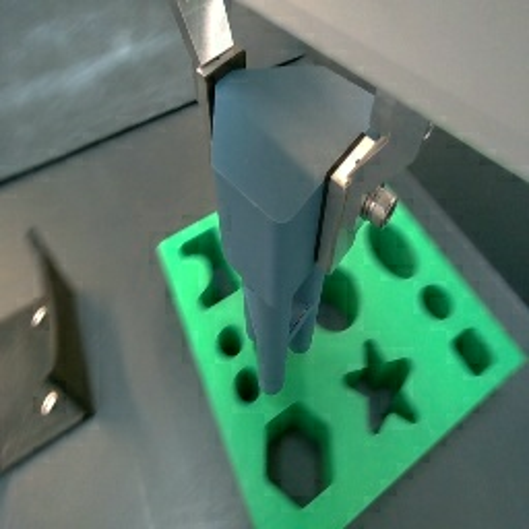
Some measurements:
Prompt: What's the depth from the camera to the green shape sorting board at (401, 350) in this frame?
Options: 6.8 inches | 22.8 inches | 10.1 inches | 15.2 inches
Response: 10.1 inches

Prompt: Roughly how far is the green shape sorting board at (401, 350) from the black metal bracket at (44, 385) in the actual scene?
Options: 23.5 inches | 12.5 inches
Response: 12.5 inches

